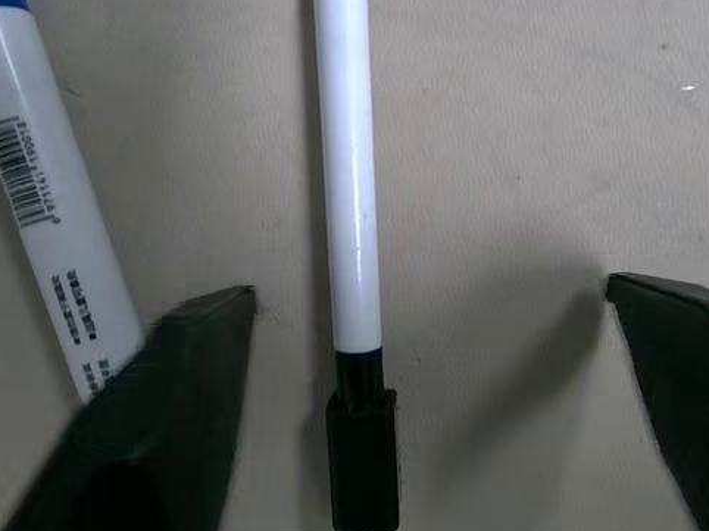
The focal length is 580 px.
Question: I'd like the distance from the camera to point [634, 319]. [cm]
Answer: about 9.1 cm

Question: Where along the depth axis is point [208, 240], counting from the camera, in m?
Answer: about 0.110 m

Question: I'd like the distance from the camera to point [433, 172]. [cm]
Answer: about 10.7 cm

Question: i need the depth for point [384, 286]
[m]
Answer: about 0.110 m

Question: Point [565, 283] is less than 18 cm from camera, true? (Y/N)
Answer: Y

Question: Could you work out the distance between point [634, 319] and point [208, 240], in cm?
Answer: about 7.5 cm

